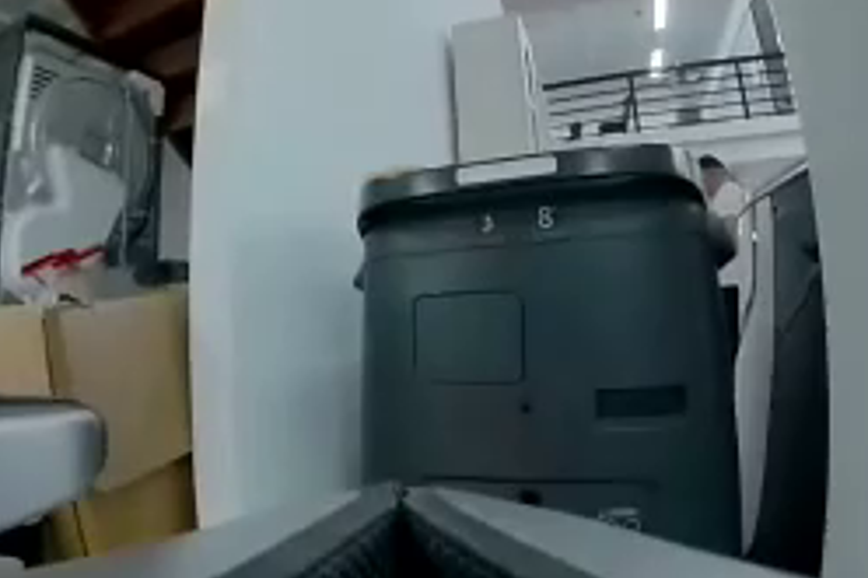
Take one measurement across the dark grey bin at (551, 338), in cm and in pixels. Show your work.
True span ≈ 54.3 cm
Edges: (362, 343), (733, 343)
Span in pixels = 733 - 362 = 371 px
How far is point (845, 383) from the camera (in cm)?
44.4
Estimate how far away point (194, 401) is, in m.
0.81
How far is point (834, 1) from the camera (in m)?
0.38
